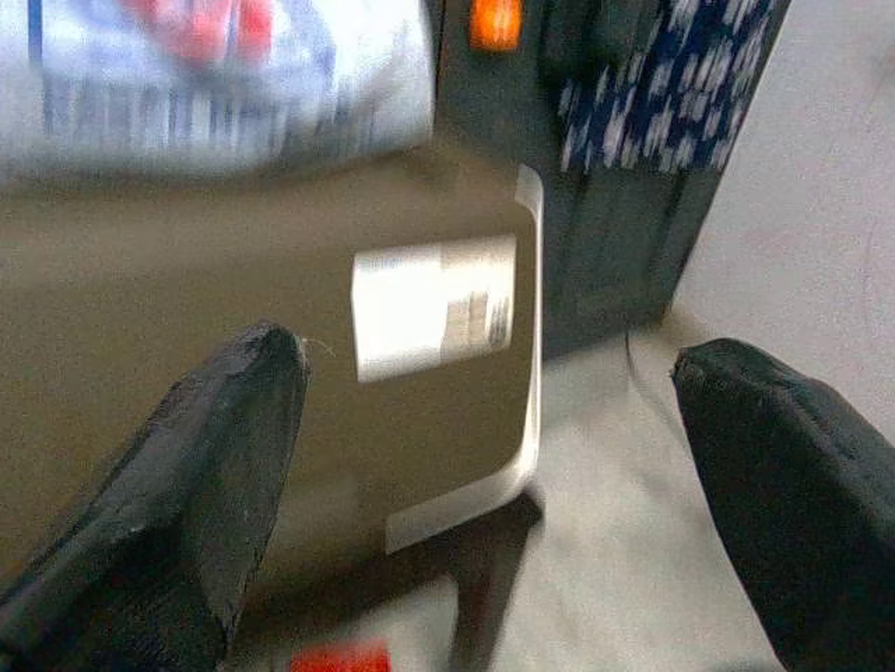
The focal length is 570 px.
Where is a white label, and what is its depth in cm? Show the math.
Position in the image: (427, 304)
Opposite edges: (429, 245), (442, 362)
Apparent size = √((442 − 429)² + (362 − 245)²) = 118 px
Physical size ≈ 6.7 cm
Distance from the camera = focal length × physical size ÷ apparent size = 570 × 6.7 ÷ 118 = 32.4 cm
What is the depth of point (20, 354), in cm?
22.0
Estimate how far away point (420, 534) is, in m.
0.36
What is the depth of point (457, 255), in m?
0.31
